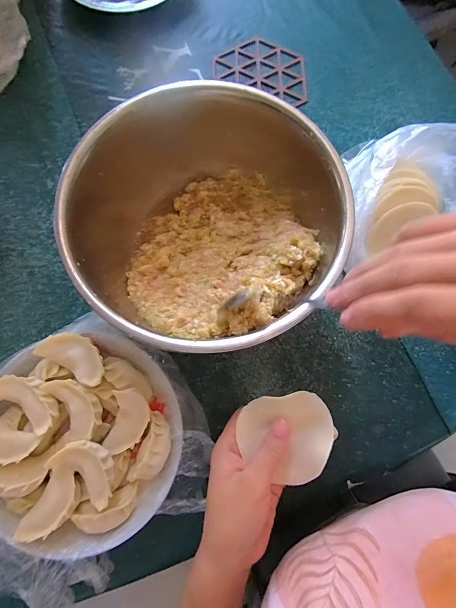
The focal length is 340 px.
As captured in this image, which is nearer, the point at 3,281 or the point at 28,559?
the point at 28,559

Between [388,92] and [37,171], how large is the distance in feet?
1.550

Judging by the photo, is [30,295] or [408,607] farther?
[30,295]

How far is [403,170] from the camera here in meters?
0.372

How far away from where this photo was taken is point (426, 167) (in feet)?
1.251

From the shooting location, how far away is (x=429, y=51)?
1.549ft

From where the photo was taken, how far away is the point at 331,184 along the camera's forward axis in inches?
12.41

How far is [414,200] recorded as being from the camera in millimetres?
363

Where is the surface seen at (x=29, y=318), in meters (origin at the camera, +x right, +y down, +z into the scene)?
(-0.223, 0.016, 0.379)

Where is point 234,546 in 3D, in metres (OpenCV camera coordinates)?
(0.005, 0.172, 0.239)

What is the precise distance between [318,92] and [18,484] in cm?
56.0

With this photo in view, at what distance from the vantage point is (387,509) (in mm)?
258

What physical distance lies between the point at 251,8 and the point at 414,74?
0.251 m

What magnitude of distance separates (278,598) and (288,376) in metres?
0.185

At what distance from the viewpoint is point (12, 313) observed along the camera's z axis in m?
0.380

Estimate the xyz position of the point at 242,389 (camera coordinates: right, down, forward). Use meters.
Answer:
(0.015, 0.092, 0.363)

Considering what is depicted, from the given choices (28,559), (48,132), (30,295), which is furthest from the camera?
(48,132)

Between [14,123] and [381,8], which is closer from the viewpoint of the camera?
[14,123]

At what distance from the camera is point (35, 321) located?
0.378 m

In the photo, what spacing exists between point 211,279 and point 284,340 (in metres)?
0.107

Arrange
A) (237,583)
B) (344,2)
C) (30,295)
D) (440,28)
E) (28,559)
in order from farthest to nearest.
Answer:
(440,28), (344,2), (30,295), (28,559), (237,583)

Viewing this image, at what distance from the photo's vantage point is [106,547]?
29.3 cm

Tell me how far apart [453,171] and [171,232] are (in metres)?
0.324
